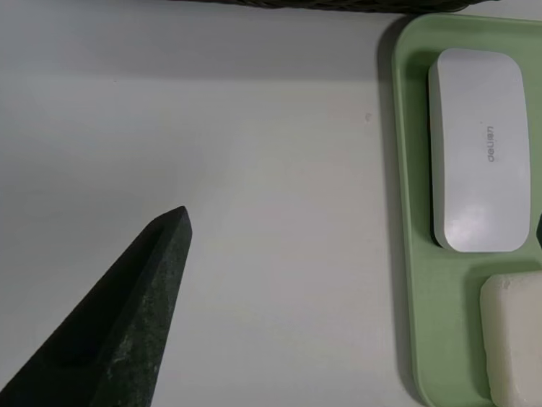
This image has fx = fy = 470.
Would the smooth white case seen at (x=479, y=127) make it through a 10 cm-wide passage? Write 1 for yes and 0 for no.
1
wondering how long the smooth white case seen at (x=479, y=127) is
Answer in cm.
12.9 cm
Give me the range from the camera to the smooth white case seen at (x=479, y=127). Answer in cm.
28.9 cm
